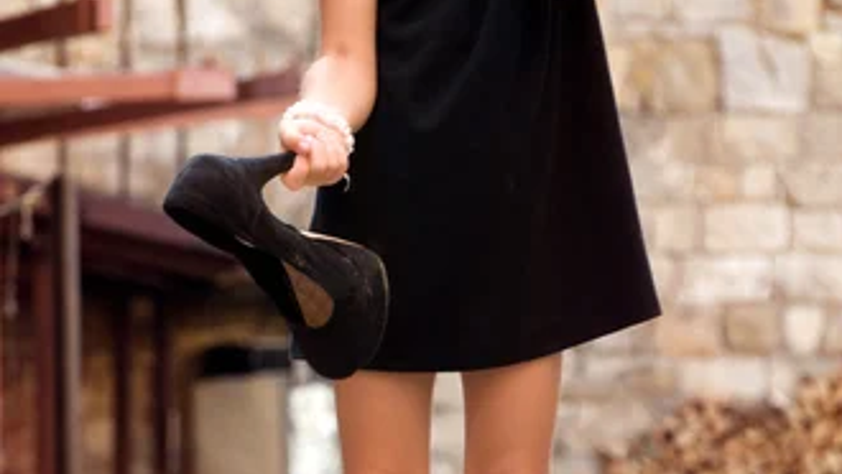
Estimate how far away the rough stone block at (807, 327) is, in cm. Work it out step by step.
Endpoints: (804, 304), (804, 356)
Actual size ~ 25.7 cm
Size in the image = 356 - 304 = 52 px
Focal length ~ 2900 px
Depth = focal length * actual size / size in the image = 2900 * 25.7 / 52 = 1433.3 cm
